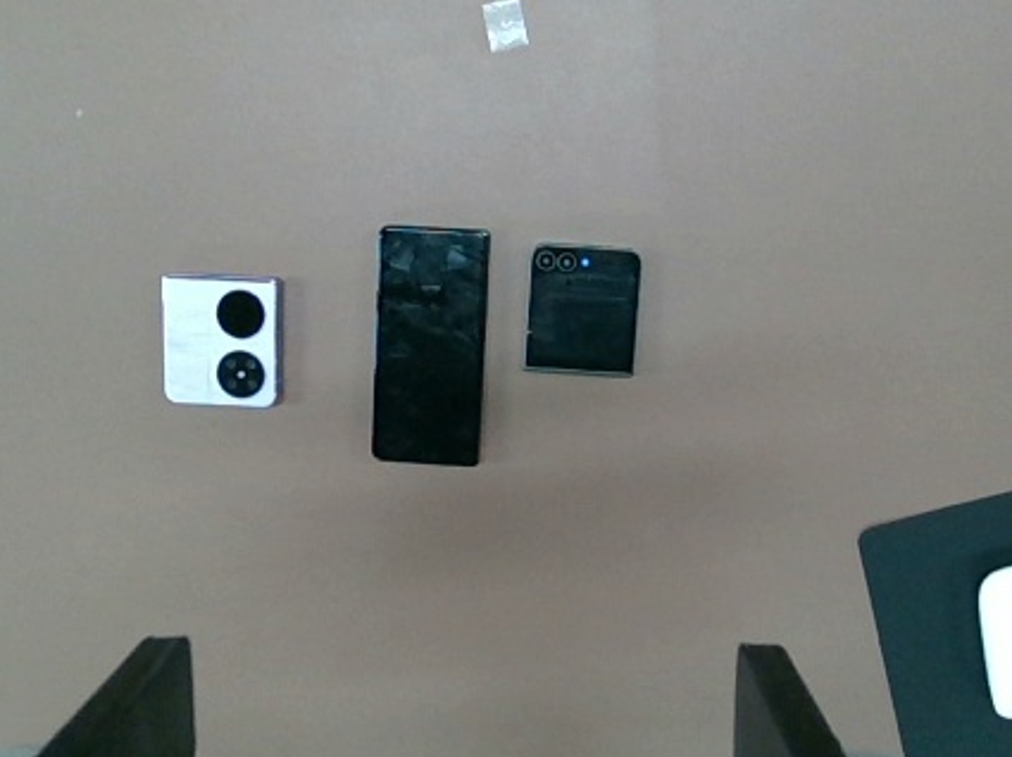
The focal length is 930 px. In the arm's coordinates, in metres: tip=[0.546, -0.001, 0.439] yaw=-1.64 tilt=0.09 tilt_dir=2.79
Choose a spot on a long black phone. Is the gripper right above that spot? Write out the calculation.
Long black phone: pixel (432, 346)
Where the gripper would land: (526, 288)
Gap right in the image ~ -0.062 m
Gap up in the image ~ -0.035 m
Image right, in the arm's axes = (cos(yaw), sin(yaw)) = (cos(-1.64), sin(-1.64)) = (-0.069, -0.998)
Image up, in the arm's axes = (-sin(yaw), cos(yaw)) = (0.998, -0.069)
Move = gap right * image right + gap up * image up = -0.062 * (-0.069, -0.998) + (-0.035) * (0.998, -0.069) = (-0.031, 0.064) m
Target = tip + move = (0.546, -0.001) + (-0.031, 0.064) = (0.515, 0.063) m
Distance to move = sqrt((-0.031)**2 + 0.064**2) = 0.071 m
Lined up (within 0.02 m)? 0.071 >= 0.02, so no
